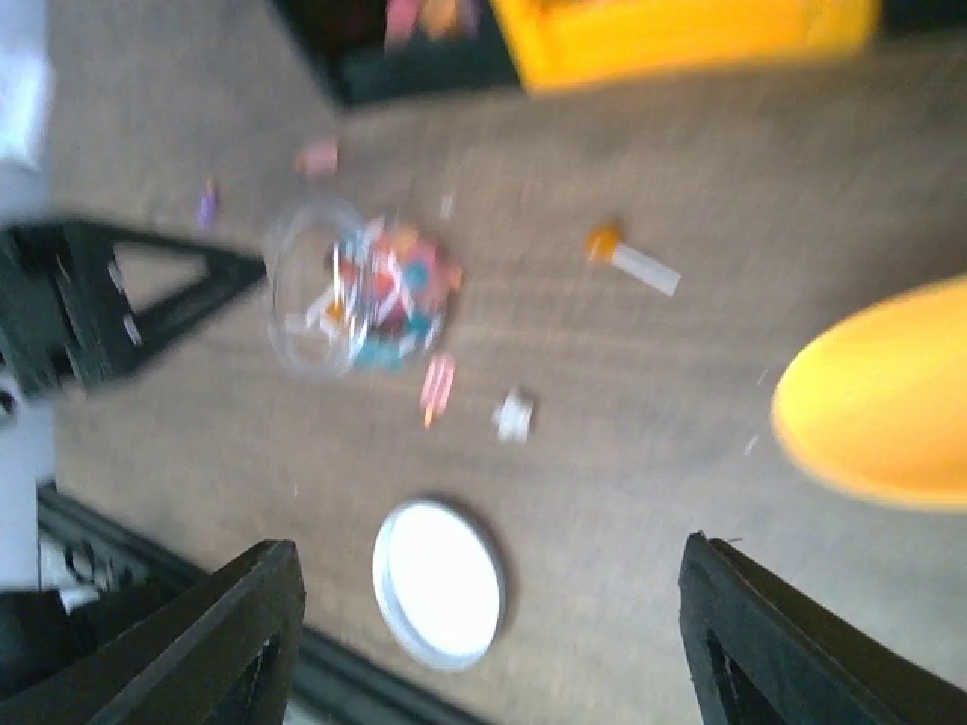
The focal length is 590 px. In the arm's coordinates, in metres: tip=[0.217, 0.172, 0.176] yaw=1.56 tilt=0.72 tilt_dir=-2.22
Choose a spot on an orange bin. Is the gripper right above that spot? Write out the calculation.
Orange bin: at (565, 44)
Where the gripper would land: (735, 438)
Gap right in the image ≈ -0.053 m
Gap up in the image ≈ 0.150 m
Image right, in the arm's axes = (cos(yaw), sin(yaw)) = (cos(1.56), sin(1.56)) = (0.011, 1.000)
Image up, in the arm's axes = (-sin(yaw), cos(yaw)) = (-1.000, 0.011)
Move = gap right × image right + gap up × image up = -0.053 × (0.011, 1.000) + 0.150 × (-1.000, 0.011) = (-0.151, -0.051) m
New position = tip + move = (0.217, 0.172) + (-0.151, -0.051) = (0.066, 0.121) m
Length of the move = √((-0.151)² + (-0.051)²) = 0.159 m
Lined up (within 0.02 m)? 0.159 ≥ 0.02, so no
